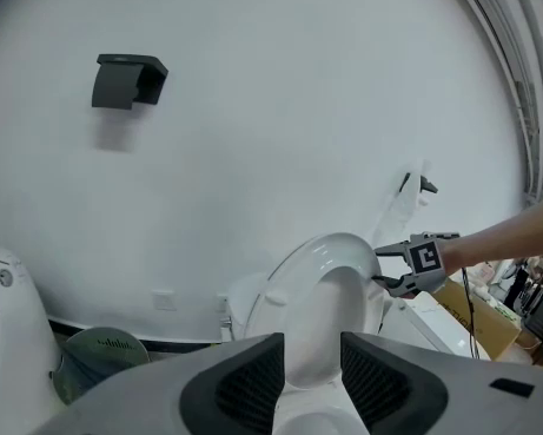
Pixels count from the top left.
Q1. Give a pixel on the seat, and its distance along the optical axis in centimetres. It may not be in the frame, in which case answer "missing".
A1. 319,290, 34.0 cm

